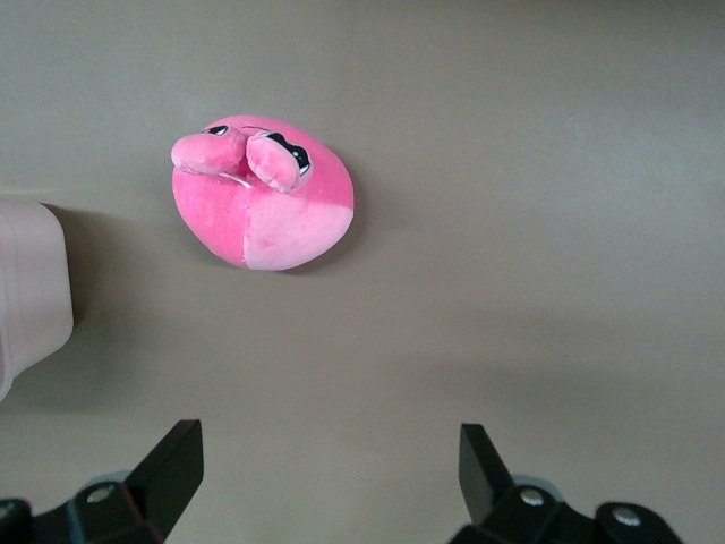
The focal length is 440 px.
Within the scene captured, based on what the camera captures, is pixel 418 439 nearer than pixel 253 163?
No

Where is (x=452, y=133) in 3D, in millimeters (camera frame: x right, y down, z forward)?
(103, -167, 518)

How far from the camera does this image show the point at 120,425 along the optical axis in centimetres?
59.1

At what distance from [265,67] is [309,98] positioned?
62 mm

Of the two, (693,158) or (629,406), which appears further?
(629,406)

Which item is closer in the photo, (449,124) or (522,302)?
(449,124)

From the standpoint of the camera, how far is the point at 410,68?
0.507 metres

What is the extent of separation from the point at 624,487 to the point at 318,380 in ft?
1.446

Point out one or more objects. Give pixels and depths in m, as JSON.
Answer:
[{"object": "box", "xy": [35, 283], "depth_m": 0.475}, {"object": "toy", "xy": [262, 190], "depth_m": 0.401}]

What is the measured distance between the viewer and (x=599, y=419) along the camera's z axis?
1.887ft

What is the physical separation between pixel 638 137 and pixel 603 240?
12.7 cm

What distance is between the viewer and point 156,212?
541 millimetres

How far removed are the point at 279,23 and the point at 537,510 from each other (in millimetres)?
547

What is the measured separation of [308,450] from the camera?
59.1cm

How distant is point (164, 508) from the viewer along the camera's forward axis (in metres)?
0.123

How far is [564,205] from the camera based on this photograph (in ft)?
1.740

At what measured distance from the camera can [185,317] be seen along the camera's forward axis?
56.4 centimetres

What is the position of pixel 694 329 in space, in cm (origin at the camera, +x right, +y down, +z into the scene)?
(42.0, 7.1, 55.3)
